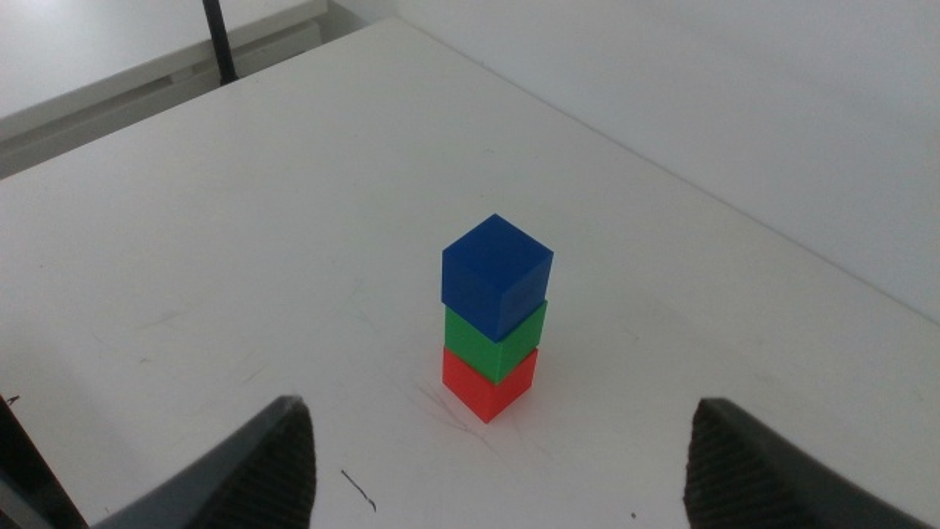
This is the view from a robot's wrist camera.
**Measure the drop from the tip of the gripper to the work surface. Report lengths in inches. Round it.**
14 inches

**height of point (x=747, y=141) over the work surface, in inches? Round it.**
3 inches

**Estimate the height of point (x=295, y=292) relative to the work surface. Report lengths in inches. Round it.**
0 inches

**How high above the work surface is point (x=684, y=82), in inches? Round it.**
4 inches

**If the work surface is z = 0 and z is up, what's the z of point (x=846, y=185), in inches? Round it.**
3 inches

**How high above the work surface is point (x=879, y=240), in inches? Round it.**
2 inches

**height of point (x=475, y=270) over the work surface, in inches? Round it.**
6 inches

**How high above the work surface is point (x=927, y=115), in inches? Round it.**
6 inches

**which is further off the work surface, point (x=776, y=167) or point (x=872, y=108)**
point (x=872, y=108)

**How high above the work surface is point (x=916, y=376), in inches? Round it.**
0 inches

